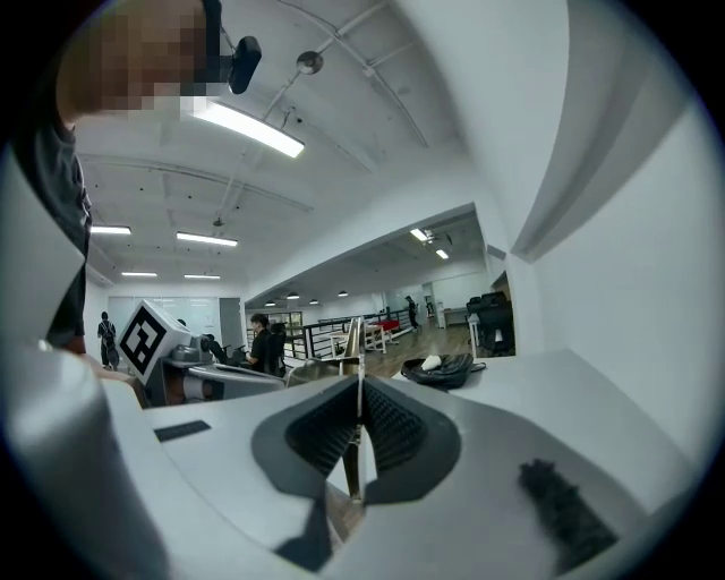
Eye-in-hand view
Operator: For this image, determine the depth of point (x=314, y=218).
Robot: about 3.26 m
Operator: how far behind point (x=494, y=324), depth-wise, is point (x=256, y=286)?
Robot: about 3.16 m
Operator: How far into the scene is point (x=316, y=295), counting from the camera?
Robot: about 5.06 m
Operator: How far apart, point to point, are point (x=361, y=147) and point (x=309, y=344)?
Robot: about 3.81 m
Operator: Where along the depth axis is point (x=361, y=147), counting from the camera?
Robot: about 2.02 m
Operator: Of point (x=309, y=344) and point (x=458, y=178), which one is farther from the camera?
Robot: point (x=309, y=344)
